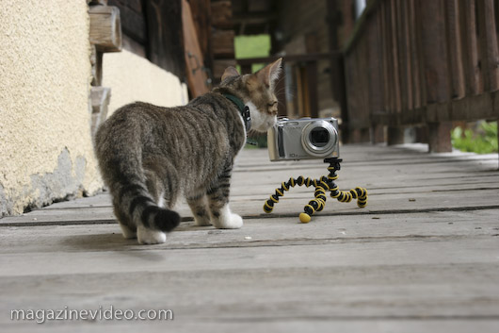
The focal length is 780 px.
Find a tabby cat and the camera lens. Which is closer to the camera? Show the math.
Tabby cat: at (182, 154), depth ≈ 103.7 cm
Camera lens: at (319, 139), depth ≈ 115.7 cm
Comparison: 103.7 < 115.7
Closer: tabby cat
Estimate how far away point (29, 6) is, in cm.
126.0
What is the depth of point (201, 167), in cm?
107.8
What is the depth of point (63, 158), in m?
1.382
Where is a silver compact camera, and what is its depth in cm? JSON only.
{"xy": [303, 139], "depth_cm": 114.7}
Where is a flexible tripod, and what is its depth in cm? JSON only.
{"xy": [319, 191], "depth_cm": 116.9}
